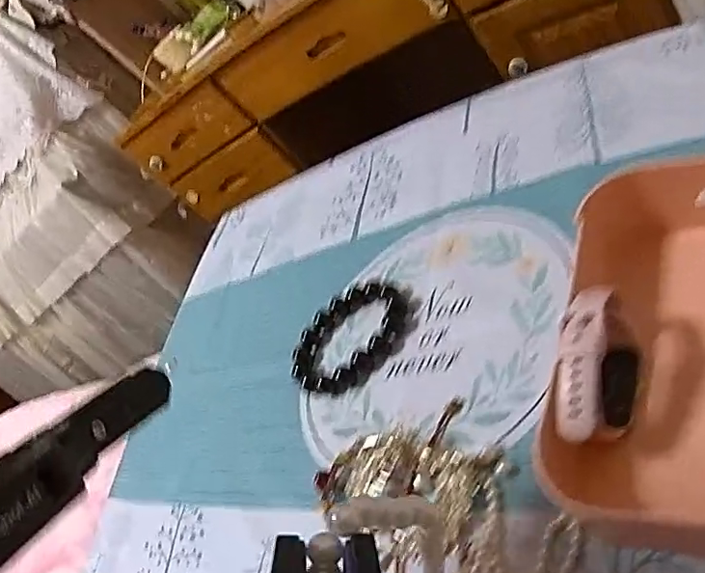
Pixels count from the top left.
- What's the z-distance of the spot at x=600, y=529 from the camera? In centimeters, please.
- 19.8 centimeters
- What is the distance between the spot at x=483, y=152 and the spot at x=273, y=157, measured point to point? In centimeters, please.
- 90.5 centimeters
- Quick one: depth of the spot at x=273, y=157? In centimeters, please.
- 129.5 centimeters
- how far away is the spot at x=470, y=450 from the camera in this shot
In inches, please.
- 11.5 inches
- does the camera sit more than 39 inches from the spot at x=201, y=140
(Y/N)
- Y
